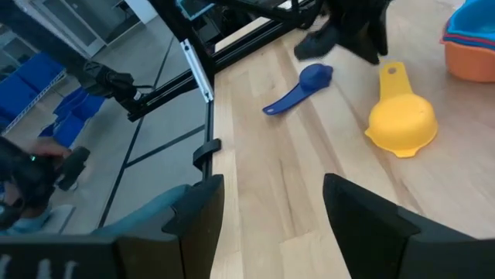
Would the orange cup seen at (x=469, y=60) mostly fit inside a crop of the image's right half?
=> Yes.
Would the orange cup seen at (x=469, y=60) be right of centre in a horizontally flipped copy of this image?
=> No.
